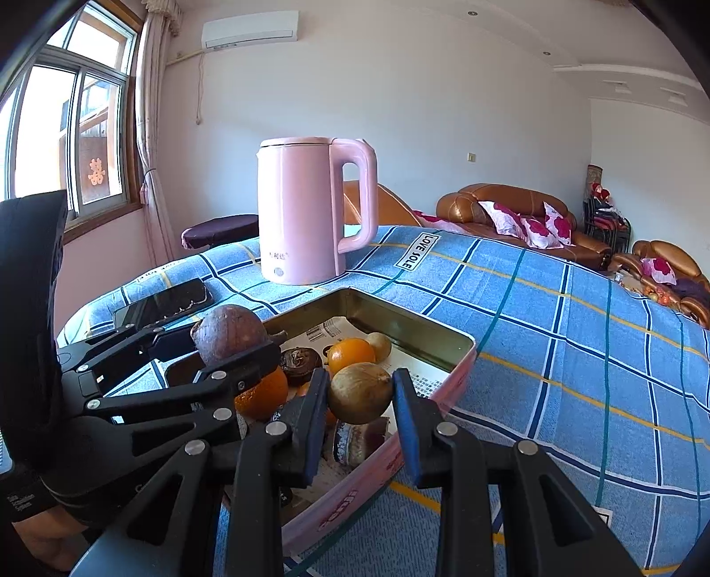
The distance between the lens and the small tan-brown fruit @ (360, 393) is 4.1 inches.
Measured from the camera, the farther of point (515, 318) and point (298, 87) is point (298, 87).
Measured from the camera, point (241, 261) sits behind point (411, 426) by 14.1 inches.
How much farther point (280, 136) is than point (573, 282) from the camera: 60.3 inches.
The image puts point (307, 112) at a depth of 70.4 inches.
